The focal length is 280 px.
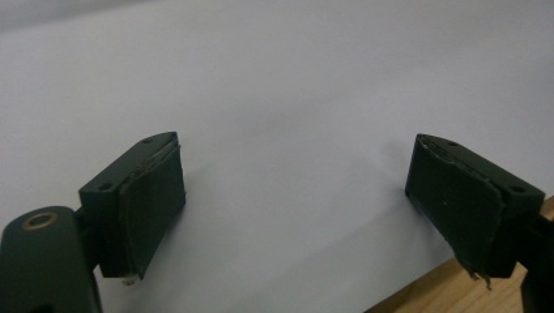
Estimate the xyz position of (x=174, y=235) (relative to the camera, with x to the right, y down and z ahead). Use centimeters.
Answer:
(-3.4, 2.6, 9.2)

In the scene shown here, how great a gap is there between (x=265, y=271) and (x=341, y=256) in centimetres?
2.4

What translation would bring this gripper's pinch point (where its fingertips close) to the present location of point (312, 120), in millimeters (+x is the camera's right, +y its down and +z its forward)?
(11, -11, 13)

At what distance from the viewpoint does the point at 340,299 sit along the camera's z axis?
0.083 m

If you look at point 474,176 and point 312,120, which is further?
point 312,120

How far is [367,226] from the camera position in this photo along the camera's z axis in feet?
0.313

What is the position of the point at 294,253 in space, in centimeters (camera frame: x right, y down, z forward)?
(0.6, 3.1, 9.0)

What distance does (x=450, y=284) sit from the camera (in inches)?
3.68

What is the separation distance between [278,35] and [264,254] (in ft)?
0.386

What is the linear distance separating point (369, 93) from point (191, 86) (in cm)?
8.2

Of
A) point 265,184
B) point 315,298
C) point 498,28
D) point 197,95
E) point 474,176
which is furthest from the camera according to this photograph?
point 498,28

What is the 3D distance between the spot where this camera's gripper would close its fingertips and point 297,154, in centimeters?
0.6

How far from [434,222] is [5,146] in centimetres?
15.5

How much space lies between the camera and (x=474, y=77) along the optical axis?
0.456 feet

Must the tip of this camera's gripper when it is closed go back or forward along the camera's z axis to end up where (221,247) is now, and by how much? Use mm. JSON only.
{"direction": "back", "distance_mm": 17}

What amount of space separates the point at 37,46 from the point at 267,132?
0.435ft

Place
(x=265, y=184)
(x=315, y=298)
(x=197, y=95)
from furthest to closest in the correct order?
1. (x=197, y=95)
2. (x=265, y=184)
3. (x=315, y=298)

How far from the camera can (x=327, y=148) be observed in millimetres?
113

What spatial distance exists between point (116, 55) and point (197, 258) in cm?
11.5

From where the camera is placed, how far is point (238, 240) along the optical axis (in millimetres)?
92

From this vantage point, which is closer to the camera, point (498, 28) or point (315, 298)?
point (315, 298)

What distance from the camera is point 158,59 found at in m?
0.142

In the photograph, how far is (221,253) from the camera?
0.294ft

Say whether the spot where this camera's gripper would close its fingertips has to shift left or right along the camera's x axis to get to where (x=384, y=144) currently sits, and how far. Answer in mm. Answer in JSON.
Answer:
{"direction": "right", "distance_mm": 39}

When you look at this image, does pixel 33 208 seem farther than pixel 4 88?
No

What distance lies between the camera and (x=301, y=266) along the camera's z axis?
8.8cm

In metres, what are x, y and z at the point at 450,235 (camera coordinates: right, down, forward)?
(0.044, 0.020, 0.071)
